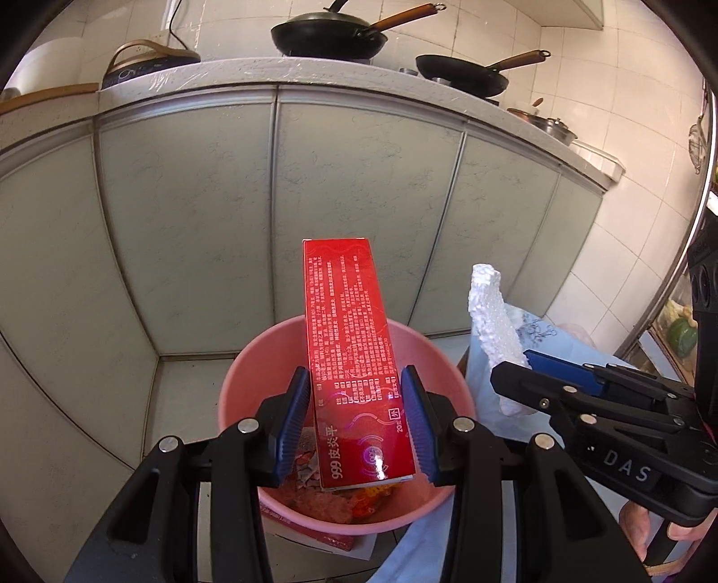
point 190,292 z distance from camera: 57 cm
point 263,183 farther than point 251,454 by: 41 cm
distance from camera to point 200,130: 36 cm
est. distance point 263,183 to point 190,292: 32 cm
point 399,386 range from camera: 12 cm
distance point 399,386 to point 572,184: 97 cm
